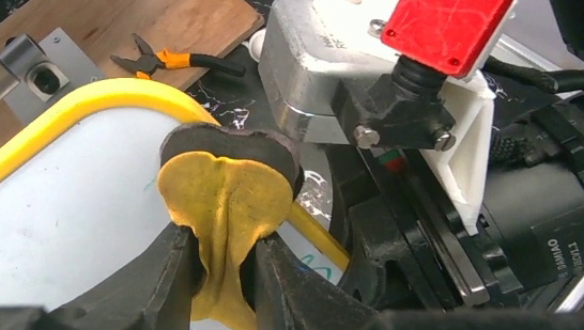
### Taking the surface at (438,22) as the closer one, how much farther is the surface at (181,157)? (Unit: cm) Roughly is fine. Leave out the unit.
2

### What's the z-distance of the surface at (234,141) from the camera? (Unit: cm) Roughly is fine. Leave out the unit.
12

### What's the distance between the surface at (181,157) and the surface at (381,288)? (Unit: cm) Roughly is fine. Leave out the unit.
8

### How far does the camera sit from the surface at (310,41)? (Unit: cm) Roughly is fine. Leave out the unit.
12

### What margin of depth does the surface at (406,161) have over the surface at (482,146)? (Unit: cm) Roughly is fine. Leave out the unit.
3

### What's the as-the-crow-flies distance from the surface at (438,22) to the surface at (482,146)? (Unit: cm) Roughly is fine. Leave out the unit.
4

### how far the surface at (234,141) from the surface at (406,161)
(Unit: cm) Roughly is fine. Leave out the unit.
7

